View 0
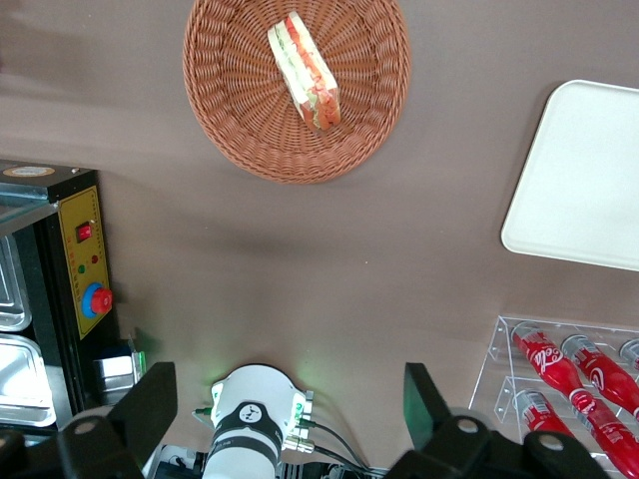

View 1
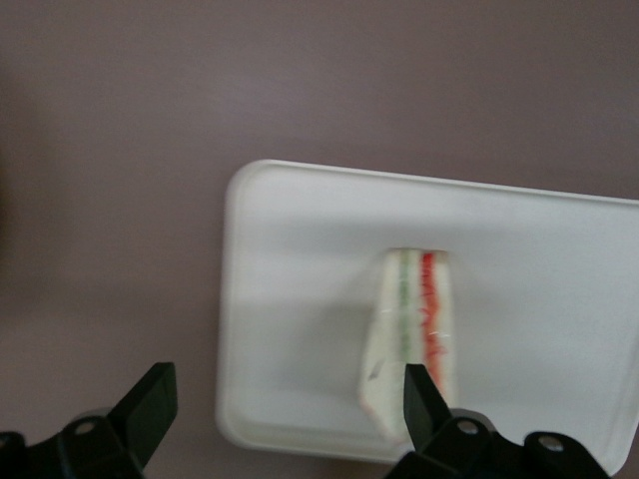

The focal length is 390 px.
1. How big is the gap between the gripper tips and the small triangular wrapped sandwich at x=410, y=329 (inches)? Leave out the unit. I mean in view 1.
7.1
